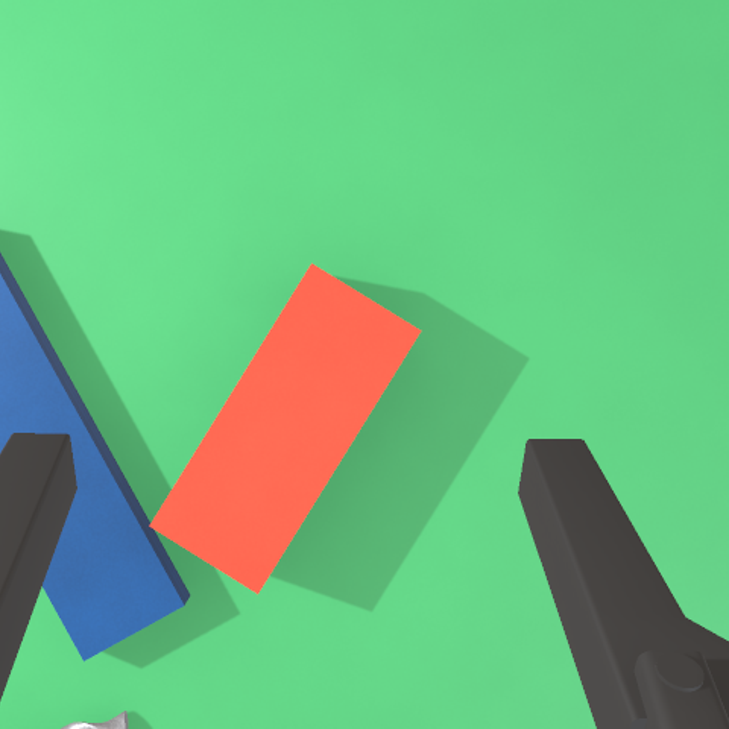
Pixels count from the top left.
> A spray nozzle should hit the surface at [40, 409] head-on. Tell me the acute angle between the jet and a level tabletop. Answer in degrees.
90
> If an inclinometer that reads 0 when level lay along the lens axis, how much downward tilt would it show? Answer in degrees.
88
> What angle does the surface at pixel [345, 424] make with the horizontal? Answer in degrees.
0
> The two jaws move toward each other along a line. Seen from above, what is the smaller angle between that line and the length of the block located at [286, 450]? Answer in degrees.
59
